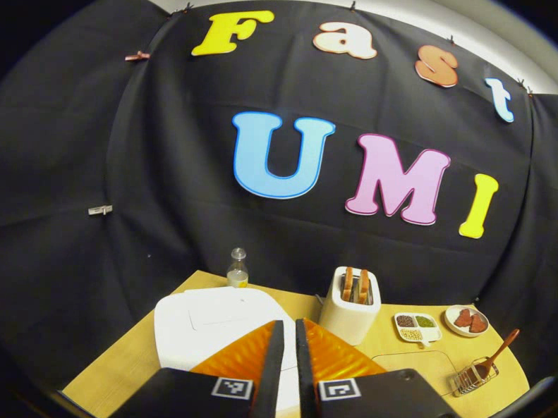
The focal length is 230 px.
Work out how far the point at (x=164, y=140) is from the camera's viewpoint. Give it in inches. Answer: 26.8 inches
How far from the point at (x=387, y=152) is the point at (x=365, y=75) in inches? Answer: 12.7 inches
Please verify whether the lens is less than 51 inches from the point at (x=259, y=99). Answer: Yep
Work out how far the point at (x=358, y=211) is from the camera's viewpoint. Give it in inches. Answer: 27.3 inches
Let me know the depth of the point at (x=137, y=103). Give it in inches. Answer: 25.4 inches
